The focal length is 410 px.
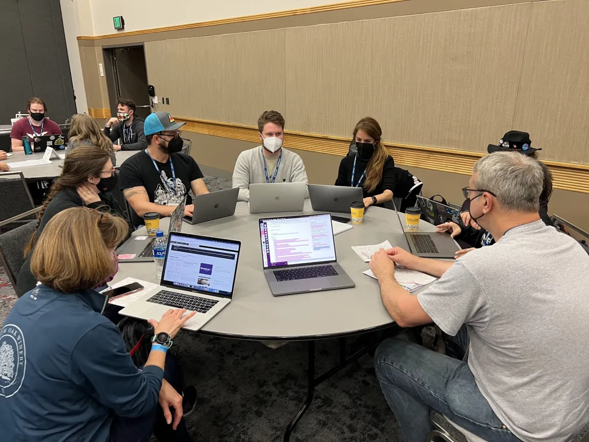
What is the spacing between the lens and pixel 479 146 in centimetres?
381

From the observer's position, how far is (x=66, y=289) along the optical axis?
1.23 m

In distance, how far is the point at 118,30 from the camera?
7758 mm

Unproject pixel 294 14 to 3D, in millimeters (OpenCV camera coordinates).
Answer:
(3, -2490, 4895)

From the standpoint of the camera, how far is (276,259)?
199 centimetres

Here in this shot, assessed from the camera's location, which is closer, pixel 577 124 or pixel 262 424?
pixel 262 424

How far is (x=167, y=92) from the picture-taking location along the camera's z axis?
7230 millimetres

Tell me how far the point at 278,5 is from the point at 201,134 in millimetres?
2538

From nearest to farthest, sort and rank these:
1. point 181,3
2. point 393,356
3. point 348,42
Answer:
point 393,356, point 348,42, point 181,3

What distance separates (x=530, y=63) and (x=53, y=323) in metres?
3.80

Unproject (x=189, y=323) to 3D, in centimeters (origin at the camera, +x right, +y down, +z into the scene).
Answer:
(-41, 40, 158)

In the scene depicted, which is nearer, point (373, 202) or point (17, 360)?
point (17, 360)

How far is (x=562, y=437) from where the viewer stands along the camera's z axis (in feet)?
4.22

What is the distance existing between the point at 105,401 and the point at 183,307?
518mm

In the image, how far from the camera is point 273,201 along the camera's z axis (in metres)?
2.74

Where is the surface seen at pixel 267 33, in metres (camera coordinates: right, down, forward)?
(-0.35, -2.44, 5.29)

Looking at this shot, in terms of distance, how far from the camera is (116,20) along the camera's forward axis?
765 cm

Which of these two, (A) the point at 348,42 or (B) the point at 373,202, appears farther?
(A) the point at 348,42

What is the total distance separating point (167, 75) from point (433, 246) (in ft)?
20.6

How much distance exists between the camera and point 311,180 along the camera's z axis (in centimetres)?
532

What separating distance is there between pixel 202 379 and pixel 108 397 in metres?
1.23

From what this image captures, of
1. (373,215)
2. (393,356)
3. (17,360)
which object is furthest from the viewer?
(373,215)

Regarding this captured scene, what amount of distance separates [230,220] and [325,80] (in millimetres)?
2832
